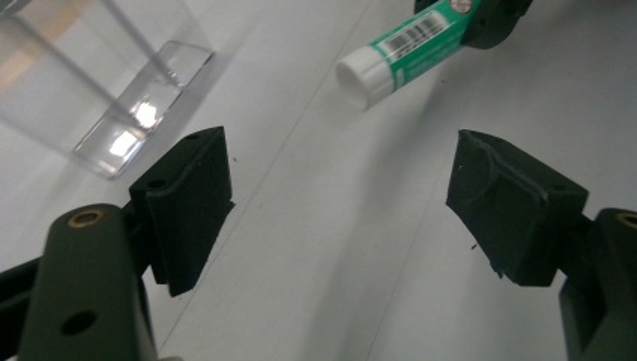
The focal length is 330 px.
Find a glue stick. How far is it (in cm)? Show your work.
Location: (388, 63)
Edge pixels: (399, 26), (425, 70)
Span in the image = sqrt((425 - 399)^2 + (70 - 26)^2) = 51 px
Real span ≈ 2.2 cm
Depth = focal length * real span / span in the image = 330 * 2.2 / 51 = 14.2 cm
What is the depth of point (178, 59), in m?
0.236
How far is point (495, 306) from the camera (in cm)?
13.8
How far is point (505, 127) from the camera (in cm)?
17.4
